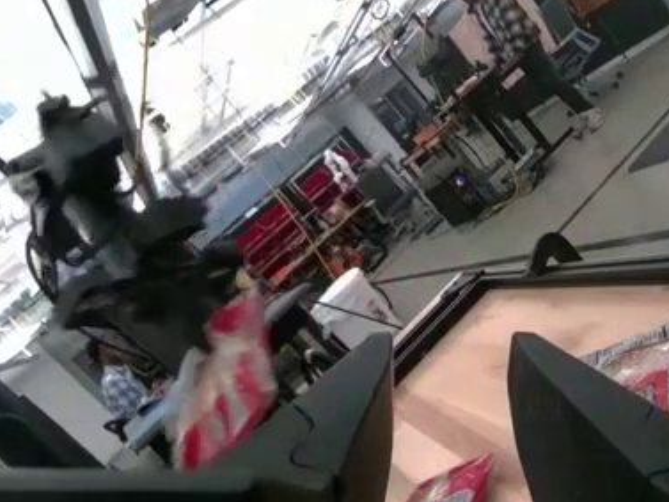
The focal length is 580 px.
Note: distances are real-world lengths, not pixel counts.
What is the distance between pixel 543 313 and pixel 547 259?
0.300ft

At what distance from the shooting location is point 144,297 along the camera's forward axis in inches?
22.30

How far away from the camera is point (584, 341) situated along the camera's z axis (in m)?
0.464

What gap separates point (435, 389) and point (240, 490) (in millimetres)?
606

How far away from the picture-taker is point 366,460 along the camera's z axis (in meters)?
0.074

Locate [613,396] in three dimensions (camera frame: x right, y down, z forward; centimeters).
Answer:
(3.7, 1.9, 7.2)

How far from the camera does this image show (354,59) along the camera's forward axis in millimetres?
4562

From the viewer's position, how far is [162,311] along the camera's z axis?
56.8cm

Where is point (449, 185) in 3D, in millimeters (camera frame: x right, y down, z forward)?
(753, -425, 3670)

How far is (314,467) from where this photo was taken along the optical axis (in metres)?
0.060

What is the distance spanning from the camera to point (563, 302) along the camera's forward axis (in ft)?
1.797

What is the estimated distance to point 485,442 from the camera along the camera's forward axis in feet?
1.485

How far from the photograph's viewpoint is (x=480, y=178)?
360.3 centimetres

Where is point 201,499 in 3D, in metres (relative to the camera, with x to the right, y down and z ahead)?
(-0.008, 0.015, 0.035)

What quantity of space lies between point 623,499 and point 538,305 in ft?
1.817
